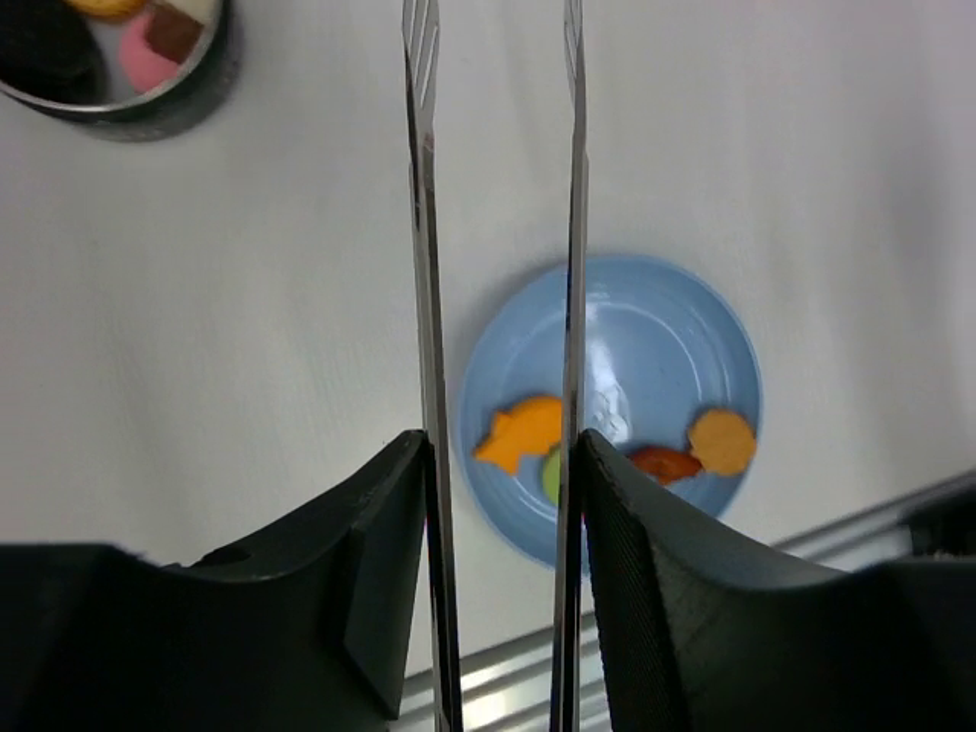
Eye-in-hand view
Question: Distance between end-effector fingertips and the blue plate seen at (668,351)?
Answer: 0.263 meters

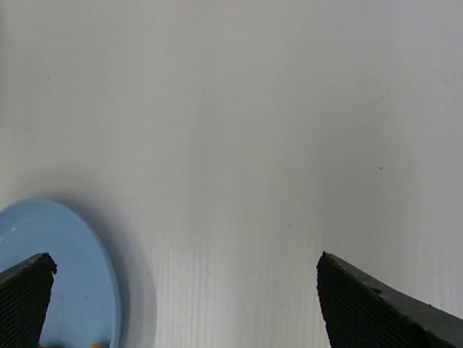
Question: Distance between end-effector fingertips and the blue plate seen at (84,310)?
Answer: 0.259 meters

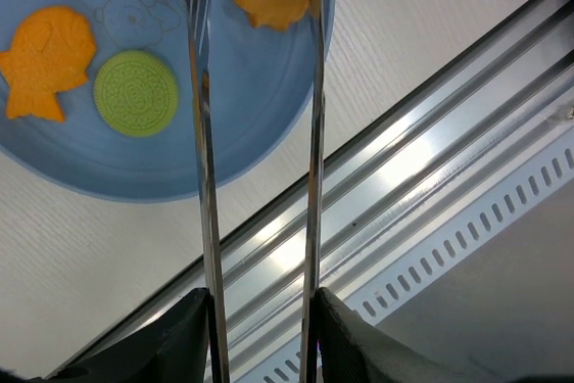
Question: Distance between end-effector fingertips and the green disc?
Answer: 0.139 meters

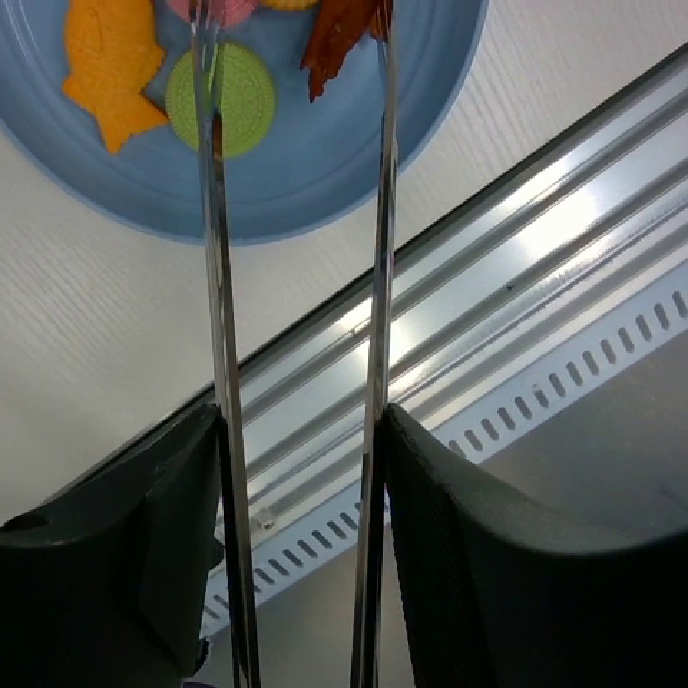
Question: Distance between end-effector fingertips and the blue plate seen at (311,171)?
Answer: 0.135 meters

